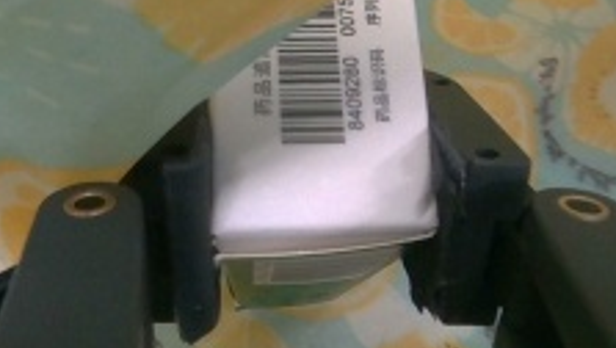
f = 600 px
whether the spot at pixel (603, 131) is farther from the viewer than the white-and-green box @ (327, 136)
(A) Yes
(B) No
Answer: (A)
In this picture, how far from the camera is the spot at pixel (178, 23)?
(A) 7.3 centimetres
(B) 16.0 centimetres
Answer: (A)
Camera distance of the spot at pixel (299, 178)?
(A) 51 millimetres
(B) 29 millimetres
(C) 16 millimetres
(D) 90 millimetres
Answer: (D)
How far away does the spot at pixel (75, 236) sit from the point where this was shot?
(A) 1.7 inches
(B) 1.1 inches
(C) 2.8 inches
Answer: (C)
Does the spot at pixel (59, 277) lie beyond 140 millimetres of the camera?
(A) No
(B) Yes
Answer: (A)
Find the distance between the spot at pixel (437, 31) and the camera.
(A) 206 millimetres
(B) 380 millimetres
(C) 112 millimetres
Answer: (A)
